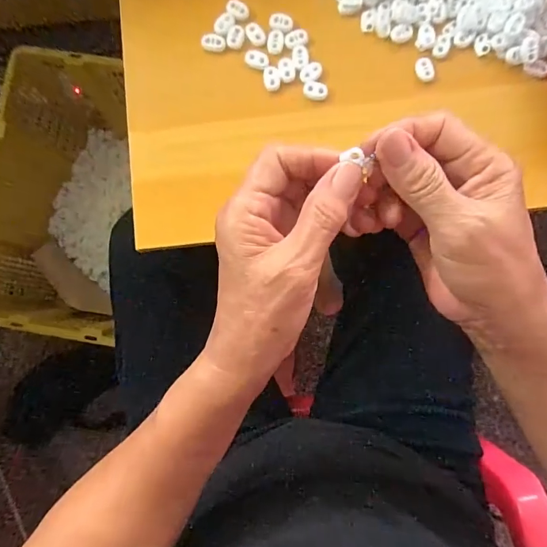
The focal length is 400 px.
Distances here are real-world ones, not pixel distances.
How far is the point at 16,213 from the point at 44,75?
277 mm

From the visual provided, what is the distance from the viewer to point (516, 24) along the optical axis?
1.190 feet

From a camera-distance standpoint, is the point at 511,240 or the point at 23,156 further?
the point at 23,156

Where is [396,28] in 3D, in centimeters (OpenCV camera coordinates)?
(11.5, -23.0, 37.5)

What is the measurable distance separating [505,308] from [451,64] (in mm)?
279

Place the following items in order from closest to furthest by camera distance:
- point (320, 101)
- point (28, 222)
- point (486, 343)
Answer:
1. point (486, 343)
2. point (320, 101)
3. point (28, 222)

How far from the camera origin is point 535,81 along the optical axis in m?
0.37

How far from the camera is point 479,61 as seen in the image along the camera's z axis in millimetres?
379

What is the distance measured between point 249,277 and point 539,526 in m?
0.38

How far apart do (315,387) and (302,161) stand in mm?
276

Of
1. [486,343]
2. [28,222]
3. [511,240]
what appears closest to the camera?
[511,240]

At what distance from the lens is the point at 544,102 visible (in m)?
0.36

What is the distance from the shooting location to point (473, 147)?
207 mm

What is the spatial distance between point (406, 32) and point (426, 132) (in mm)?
232

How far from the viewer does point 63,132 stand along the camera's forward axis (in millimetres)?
831

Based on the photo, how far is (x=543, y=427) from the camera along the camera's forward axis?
0.878 ft

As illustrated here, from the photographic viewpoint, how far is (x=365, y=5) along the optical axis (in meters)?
0.38

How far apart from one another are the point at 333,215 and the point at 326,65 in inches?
9.46

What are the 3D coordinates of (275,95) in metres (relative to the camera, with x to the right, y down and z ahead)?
(0.002, -0.166, 0.373)

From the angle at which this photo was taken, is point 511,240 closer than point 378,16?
Yes

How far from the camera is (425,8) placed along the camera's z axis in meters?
0.38

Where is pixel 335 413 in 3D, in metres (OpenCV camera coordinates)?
(0.064, 0.144, 0.410)

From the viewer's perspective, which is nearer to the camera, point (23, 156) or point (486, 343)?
point (486, 343)
